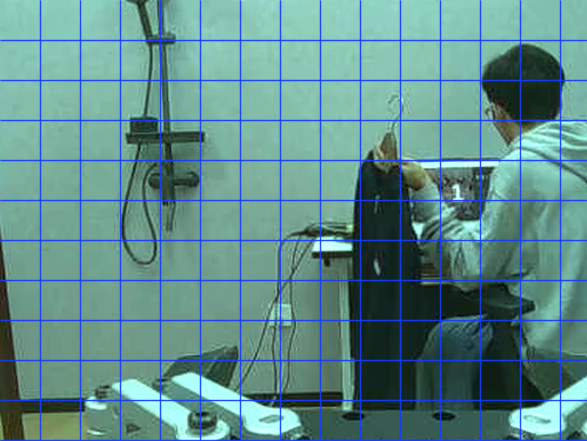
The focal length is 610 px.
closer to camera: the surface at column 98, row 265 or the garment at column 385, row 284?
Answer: the garment at column 385, row 284
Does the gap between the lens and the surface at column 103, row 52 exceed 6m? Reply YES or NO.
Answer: NO
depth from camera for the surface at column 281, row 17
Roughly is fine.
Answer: 2.3m
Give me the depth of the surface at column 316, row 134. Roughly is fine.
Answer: 2.4m
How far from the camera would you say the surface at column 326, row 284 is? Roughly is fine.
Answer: 2.4m
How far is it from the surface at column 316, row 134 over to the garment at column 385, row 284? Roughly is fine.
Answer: 1.1m
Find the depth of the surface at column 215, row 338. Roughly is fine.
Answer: 2.5m
